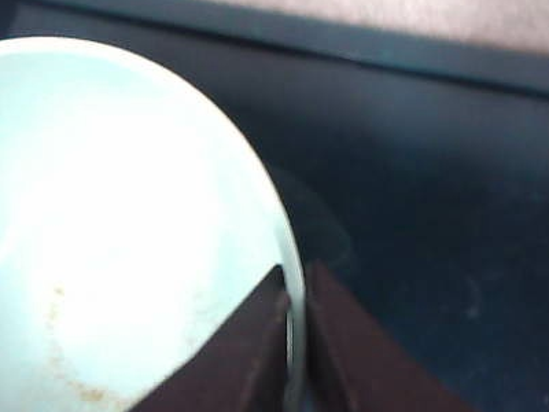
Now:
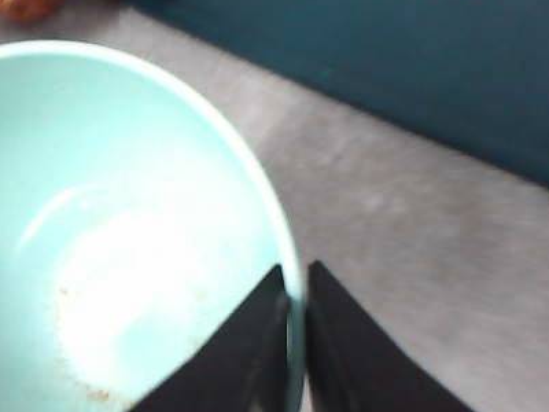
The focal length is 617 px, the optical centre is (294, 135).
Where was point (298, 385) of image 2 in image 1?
on the gripper
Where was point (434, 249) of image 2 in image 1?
out of view
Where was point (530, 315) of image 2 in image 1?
out of view
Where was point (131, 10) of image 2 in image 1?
out of view
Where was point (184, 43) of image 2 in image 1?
out of view
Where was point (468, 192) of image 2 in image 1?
out of view
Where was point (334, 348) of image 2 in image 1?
on the gripper
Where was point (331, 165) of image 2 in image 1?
out of view
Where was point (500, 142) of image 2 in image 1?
out of view
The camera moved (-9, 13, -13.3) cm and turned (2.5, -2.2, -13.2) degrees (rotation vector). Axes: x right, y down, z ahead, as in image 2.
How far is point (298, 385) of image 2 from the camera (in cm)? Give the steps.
In image 1: it moves with the camera, so can't triangulate
Estimated depth ~ 10.6 cm
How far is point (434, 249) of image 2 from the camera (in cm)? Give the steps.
In image 1: out of view, so can't triangulate
Estimated depth ~ 26.0 cm
